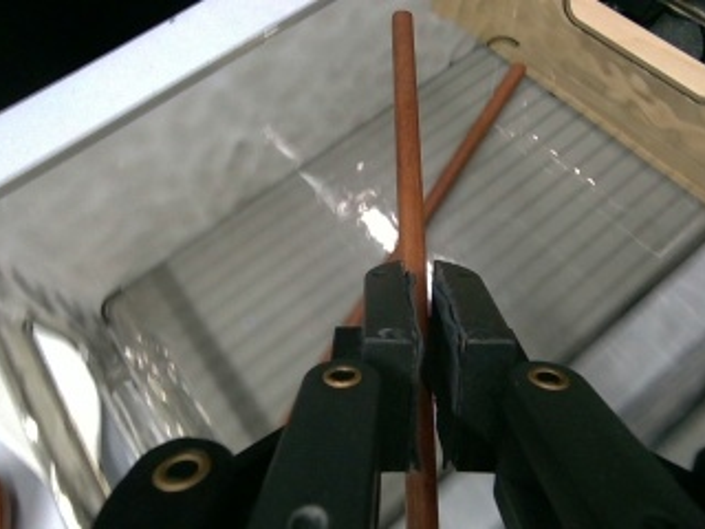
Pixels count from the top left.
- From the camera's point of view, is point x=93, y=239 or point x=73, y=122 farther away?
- Point x=73, y=122
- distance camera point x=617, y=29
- 8.2 inches
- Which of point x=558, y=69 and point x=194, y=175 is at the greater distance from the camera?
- Point x=558, y=69
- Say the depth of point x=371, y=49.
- 8.5 inches
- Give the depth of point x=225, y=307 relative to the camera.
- 8.5 inches
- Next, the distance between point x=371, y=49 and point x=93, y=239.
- 5.7 inches
